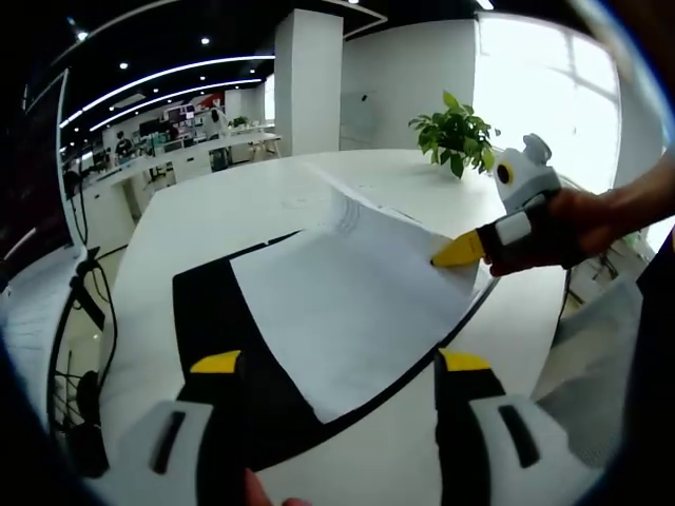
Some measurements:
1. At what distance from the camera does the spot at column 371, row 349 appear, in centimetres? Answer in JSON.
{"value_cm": 22.0}
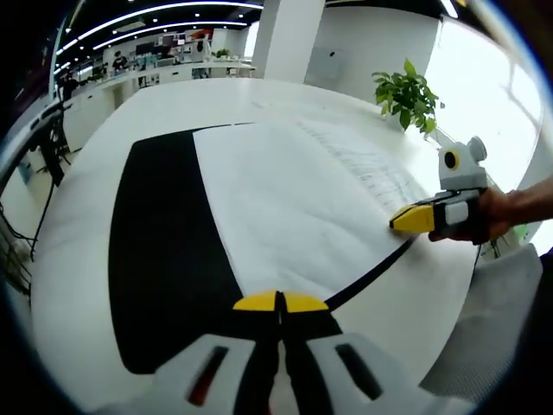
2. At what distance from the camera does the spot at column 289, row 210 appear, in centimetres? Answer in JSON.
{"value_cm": 17.7}
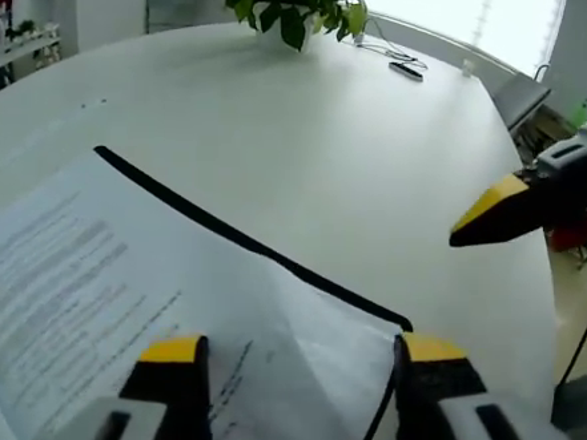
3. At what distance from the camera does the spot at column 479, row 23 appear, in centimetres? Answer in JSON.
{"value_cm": 131.2}
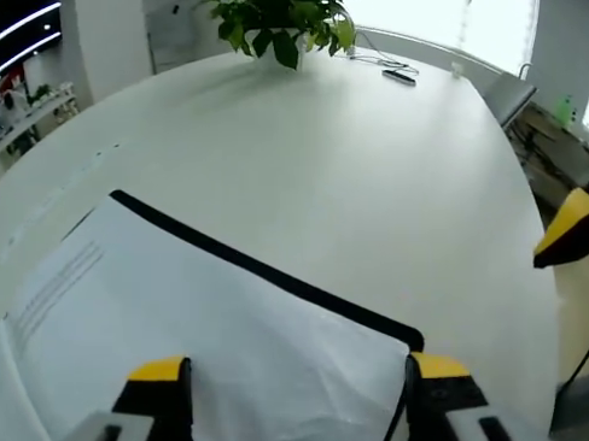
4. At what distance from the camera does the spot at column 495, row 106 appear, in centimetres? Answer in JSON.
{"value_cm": 57.0}
